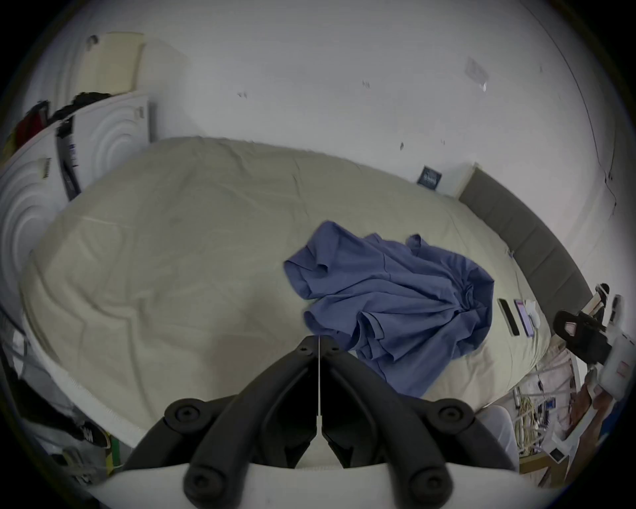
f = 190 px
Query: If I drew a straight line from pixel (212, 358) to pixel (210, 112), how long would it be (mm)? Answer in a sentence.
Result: The segment joining pixel (212, 358) and pixel (210, 112) has a length of 1210 mm.
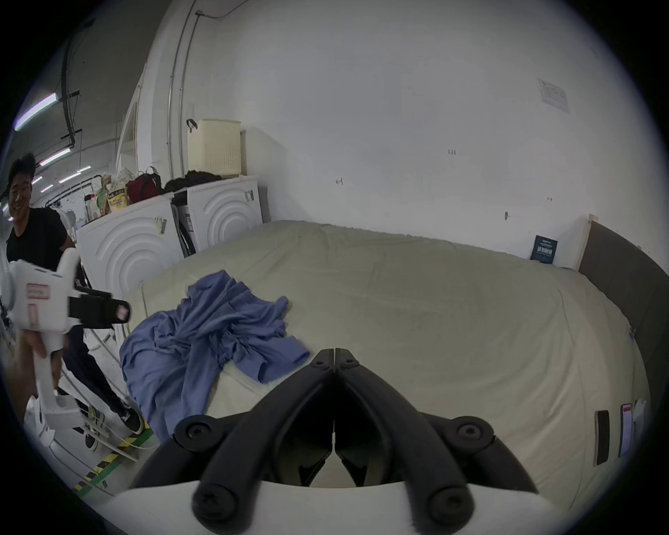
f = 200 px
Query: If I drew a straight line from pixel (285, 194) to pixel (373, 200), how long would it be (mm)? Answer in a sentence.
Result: The segment joining pixel (285, 194) and pixel (373, 200) has a length of 663 mm.
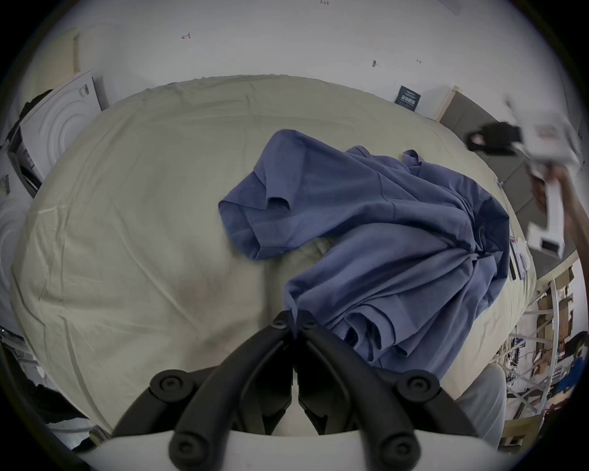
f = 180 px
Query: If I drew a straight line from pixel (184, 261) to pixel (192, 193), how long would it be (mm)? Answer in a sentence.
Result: The segment joining pixel (184, 261) and pixel (192, 193) has a length of 81 mm.
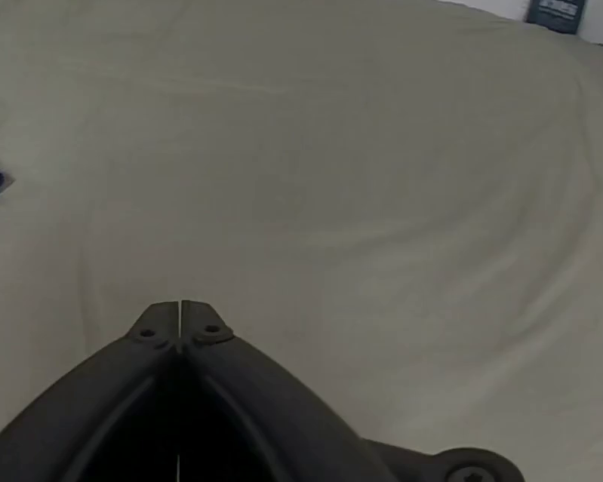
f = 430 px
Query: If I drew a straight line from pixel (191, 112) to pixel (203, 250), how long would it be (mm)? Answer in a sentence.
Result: The segment joining pixel (191, 112) and pixel (203, 250) has a length of 192 mm.
